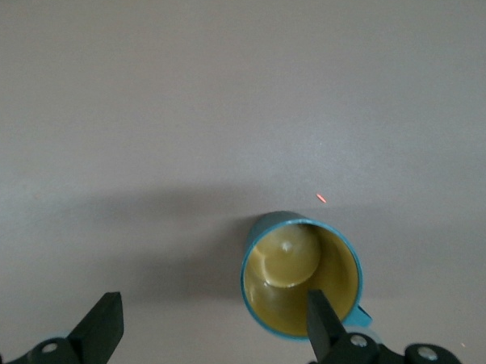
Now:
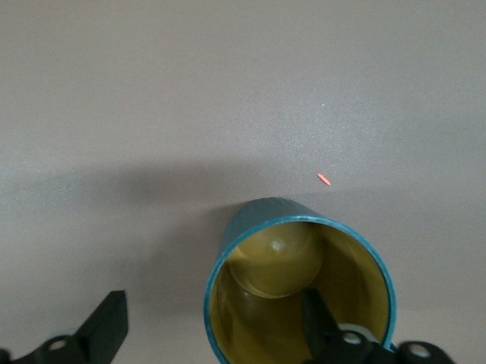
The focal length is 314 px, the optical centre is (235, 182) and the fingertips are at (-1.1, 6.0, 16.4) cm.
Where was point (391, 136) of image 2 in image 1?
[371, 167]
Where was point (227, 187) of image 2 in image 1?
[247, 203]
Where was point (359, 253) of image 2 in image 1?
[344, 252]
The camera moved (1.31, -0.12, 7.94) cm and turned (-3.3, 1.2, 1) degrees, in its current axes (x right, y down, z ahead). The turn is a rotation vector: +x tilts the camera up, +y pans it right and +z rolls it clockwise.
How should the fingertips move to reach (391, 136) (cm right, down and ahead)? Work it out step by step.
Match in image 1: (371, 167)
Lens distortion: small
Corrected for the turn = (371, 167) rotated by (3.3, -1.2, -1) degrees = (363, 147)
Shift in x = 363 - 391 = -28 px
Pixels from centre = 363 - 235 = 128 px
Depth = (focal length * move right - pixels from centre * move ahead) / shift = (314 * 1.31 - 128 * 7.94) / (-28) = (411.34 - 1016.32) / (-28) = -604.98 / (-28) = 21.6 cm
Right of the camera = (x - centre x) * depth / focal length = (391 - 235) * 21.6 / 314 = 10.7 cm
Down from the camera = (y - centre y) * depth / focal length = (136 - 182) * 21.6 / 314 = -3.2 cm
From the fingertips = (right, down, depth) - fingertips = (10.7, -3.2, 21.6) - (-1.1, 6.0, 16.4) = (11.8, -9.2, 5.2) cm
Between the fingers? no
